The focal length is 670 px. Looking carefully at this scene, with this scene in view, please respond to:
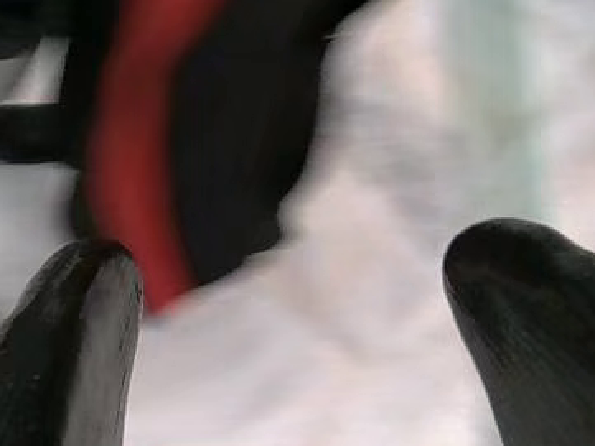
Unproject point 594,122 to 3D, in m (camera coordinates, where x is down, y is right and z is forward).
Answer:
(-0.140, 0.414, 0.996)

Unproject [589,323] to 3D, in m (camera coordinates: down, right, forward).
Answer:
(0.011, 0.030, 0.073)

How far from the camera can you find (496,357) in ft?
0.300

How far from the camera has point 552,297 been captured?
0.260ft

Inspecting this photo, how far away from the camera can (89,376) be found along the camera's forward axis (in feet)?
0.220

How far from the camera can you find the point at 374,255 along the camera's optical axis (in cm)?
88.8

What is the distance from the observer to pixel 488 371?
9.5cm

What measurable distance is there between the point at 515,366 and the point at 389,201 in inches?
32.32

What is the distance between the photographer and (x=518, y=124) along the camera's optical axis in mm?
962

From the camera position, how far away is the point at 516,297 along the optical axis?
0.285 feet

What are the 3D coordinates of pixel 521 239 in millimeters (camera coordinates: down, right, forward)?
(2, 29, 90)

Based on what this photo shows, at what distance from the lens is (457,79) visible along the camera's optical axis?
945 mm

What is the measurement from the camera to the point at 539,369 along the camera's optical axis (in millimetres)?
80
